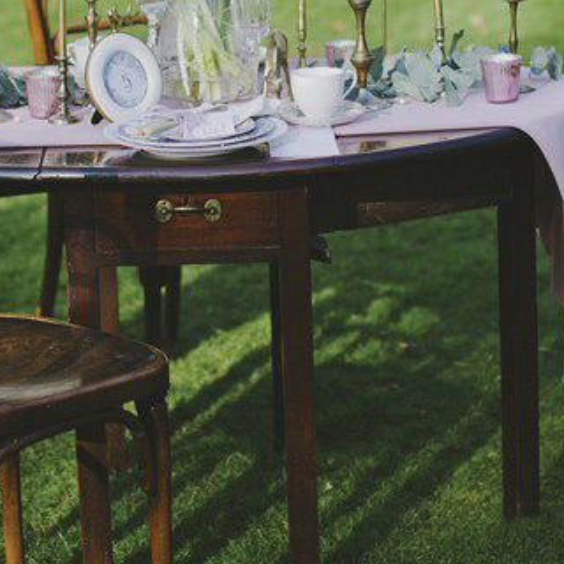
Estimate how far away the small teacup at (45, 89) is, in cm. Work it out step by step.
Edge pixels: (43, 66), (44, 120)
Physical span: about 9.7 cm
Span in pixels = sqrt((44 - 43)^2 + (120 - 66)^2) = 54 px
Focal length: about 1820 px
Depth = focal length * physical span / span in pixels = 1820 * 9.7 / 54 = 326.9 cm
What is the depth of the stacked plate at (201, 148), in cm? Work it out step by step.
Edge pixels: (115, 143), (285, 127)
Physical span: about 28.8 cm
Span in pixels = sqrt((285 - 115)^2 + (143 - 127)^2) = 171 px
Depth = focal length * physical span / span in pixels = 1820 * 28.8 / 171 = 306.5 cm
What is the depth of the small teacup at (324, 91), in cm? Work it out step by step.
Edge pixels: (289, 82), (352, 82)
Physical span: about 11.1 cm
Span in pixels = 352 - 289 = 63 px
Depth = focal length * physical span / span in pixels = 1820 * 11.1 / 63 = 320.7 cm
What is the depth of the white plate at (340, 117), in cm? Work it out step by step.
Edge pixels: (277, 108), (373, 111)
Physical span: about 17.3 cm
Span in pixels = sqrt((373 - 277)^2 + (111 - 108)^2) = 96 px
Depth = focal length * physical span / span in pixels = 1820 * 17.3 / 96 = 328.0 cm
